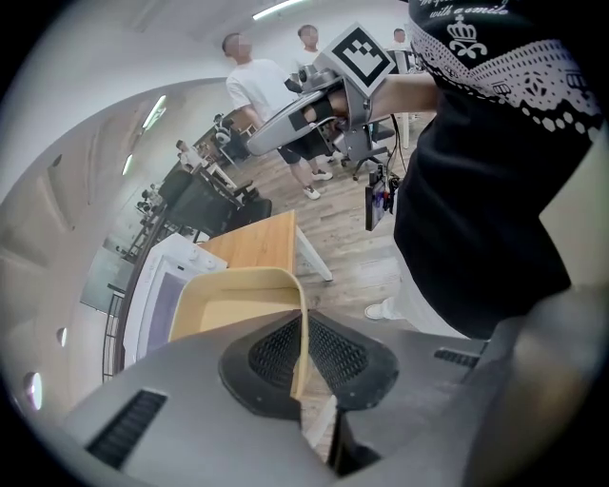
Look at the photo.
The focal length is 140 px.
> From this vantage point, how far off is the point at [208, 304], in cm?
16.6 centimetres
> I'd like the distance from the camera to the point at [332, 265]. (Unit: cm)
115.6 centimetres
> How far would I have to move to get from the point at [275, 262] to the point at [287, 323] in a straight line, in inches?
15.4 inches
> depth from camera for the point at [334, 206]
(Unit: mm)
1453 millimetres
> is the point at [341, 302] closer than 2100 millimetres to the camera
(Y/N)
Y
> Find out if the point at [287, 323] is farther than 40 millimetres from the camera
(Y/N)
Y
